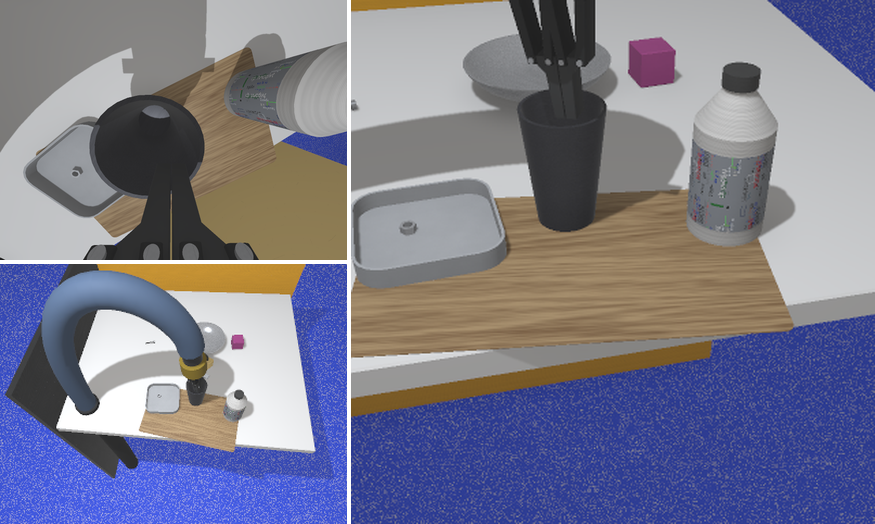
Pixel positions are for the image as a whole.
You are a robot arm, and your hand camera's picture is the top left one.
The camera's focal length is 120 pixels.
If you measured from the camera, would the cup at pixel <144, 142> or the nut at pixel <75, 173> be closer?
the cup
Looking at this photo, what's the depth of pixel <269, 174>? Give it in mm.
542 mm
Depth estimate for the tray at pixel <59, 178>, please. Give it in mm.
191 mm
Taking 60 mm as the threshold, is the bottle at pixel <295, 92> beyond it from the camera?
yes
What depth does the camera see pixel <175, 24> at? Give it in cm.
15.8 cm
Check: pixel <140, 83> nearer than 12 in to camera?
yes
